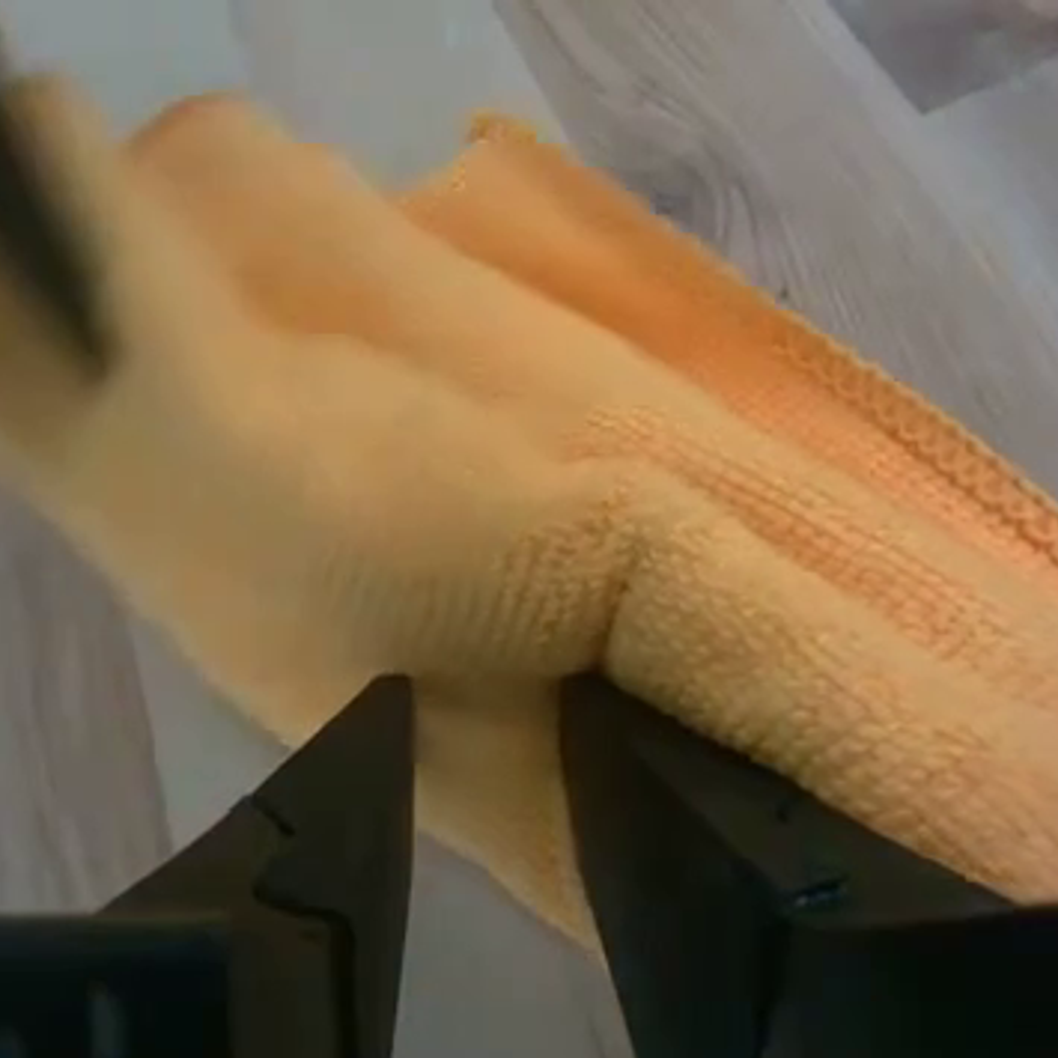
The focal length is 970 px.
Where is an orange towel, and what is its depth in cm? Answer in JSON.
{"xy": [636, 597], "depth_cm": 8.7}
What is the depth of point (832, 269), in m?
0.122
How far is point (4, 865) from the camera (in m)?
0.124
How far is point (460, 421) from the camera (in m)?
0.101
